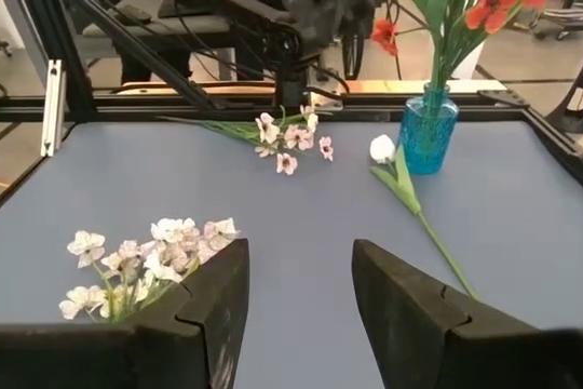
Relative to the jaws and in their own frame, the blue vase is 18.3 centimetres to the right, 0.4 centimetres up and 32.9 centimetres forward.
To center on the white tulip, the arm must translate right.
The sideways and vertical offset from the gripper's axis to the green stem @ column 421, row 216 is 16.0 centimetres to the right and 10.4 centimetres down.
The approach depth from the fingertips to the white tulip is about 35.9 centimetres.
